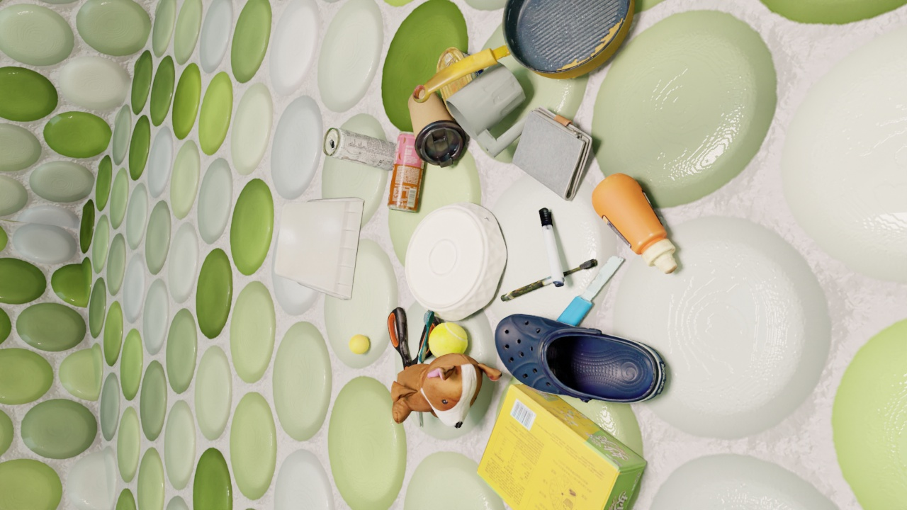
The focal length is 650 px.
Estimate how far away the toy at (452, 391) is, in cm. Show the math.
Edge pixels: (396, 379), (499, 379)
Actual size ≈ 16.5 cm
Size in pixels = 499 - 396 = 103 px
Depth = focal length * actual size / size in pixels = 650 * 16.5 / 103 = 104.1 cm
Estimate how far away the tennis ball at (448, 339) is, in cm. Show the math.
Edge pixels: (428, 340), (468, 340)
Actual size ≈ 6.8 cm
Size in pixels = 468 - 428 = 40 px
Depth = focal length * actual size / size in pixels = 650 * 6.8 / 40 = 110.5 cm
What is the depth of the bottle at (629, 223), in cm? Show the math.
Edge pixels: (600, 181), (677, 265)
Actual size ≈ 15.0 cm
Size in pixels = sqrt((677 - 600)^2 + (265 - 181)^2) = 114 px
Depth = focal length * actual size / size in pixels = 650 * 15.0 / 114 = 85.5 cm
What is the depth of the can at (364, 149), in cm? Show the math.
Edge pixels: (323, 140), (395, 157)
Actual size ≈ 14.5 cm
Size in pixels = sqrt((395 - 323)^2 + (157 - 140)^2) = 74 px
Depth = focal length * actual size / size in pixels = 650 * 14.5 / 74 = 127.4 cm
